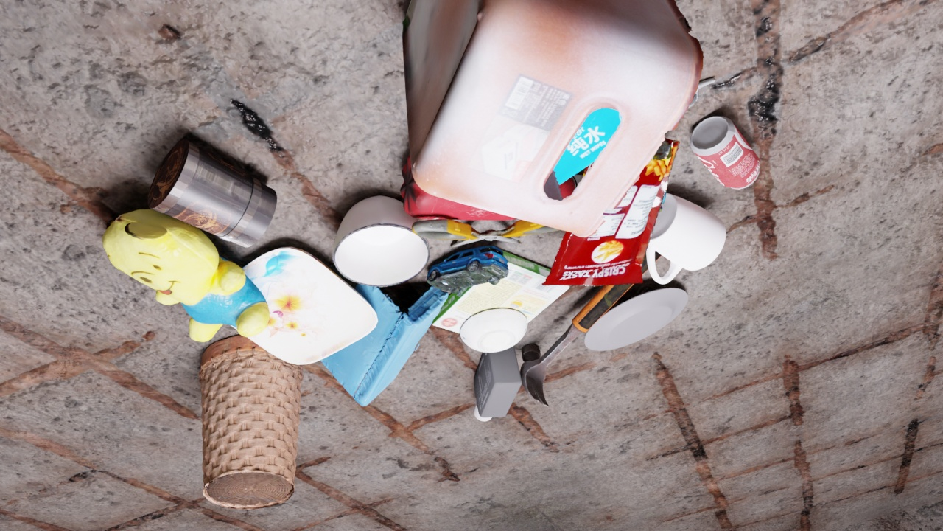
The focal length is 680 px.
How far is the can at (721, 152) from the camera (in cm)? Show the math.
Endpoints: (700, 120), (750, 185)
Real span ~ 9.9 cm
Apparent span = sqrt((750 - 700)**2 + (185 - 120)**2) = 82 px
Distance = focal length * real span / apparent span = 680 * 9.9 / 82 = 82.1 cm
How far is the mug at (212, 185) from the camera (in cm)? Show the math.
Endpoints: (157, 169), (272, 218)
Real span ~ 13.8 cm
Apparent span = sqrt((272 - 157)**2 + (218 - 169)**2) = 125 px
Distance = focal length * real span / apparent span = 680 * 13.8 / 125 = 75.1 cm
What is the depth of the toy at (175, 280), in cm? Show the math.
Endpoints: (121, 214), (253, 336)
Real span ~ 21.1 cm
Apparent span = sqrt((253 - 121)**2 + (336 - 214)**2) = 180 px
Distance = focal length * real span / apparent span = 680 * 21.1 / 180 = 79.7 cm
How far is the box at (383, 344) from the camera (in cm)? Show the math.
Endpoints: (432, 287), (359, 404)
Real span ~ 20.6 cm
Apparent span = sqrt((432 - 359)**2 + (404 - 287)**2) = 138 px
Distance = focal length * real span / apparent span = 680 * 20.6 / 138 = 101.5 cm
